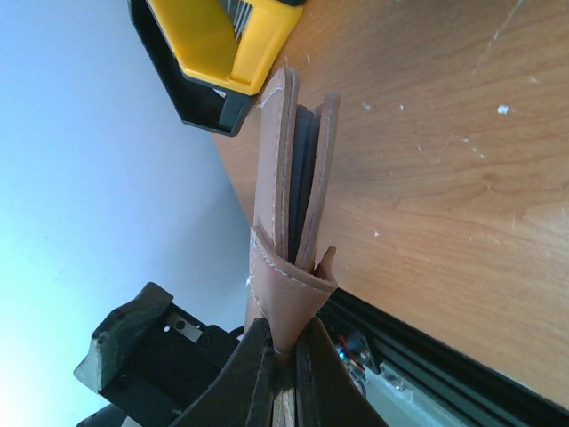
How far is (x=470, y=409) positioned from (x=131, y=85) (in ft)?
2.320

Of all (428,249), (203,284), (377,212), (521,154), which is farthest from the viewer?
(203,284)

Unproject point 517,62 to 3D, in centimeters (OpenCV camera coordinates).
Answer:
(9.9, -6.3, 14.6)

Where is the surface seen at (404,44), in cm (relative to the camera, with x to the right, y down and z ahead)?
(6.7, -9.3, 19.1)

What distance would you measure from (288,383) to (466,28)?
16.8cm

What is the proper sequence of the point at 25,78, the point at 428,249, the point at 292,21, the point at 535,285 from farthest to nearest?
the point at 25,78 > the point at 428,249 > the point at 292,21 > the point at 535,285

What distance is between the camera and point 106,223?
0.663m

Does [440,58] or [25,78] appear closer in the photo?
[440,58]

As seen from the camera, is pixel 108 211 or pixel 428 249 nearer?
pixel 428 249

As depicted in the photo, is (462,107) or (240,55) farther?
(240,55)

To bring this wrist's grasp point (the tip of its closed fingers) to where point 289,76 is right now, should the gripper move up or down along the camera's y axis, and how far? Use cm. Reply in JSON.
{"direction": "up", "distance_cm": 6.6}

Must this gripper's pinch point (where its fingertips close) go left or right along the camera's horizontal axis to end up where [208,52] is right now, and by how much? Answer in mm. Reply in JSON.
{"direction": "left", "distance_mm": 68}

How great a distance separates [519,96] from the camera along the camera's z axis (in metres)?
0.151

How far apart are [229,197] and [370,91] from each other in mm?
553

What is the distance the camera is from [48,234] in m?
0.627

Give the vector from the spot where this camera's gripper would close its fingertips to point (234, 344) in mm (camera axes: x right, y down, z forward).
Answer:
(-34, 53, 127)

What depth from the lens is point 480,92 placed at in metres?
0.166

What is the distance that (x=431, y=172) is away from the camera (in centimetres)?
21.6

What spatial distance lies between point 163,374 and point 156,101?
0.587m

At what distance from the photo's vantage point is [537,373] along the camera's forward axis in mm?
213

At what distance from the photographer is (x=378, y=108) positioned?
232 mm

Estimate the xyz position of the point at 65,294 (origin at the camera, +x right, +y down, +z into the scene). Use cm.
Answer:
(-41.0, 15.6, 64.6)

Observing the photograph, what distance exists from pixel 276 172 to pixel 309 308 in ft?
0.104

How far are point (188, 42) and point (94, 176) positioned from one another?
1.472 ft

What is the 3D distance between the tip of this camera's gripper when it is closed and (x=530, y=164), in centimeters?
14.1

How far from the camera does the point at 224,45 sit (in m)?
0.308

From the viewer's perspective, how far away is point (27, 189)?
23.87 inches
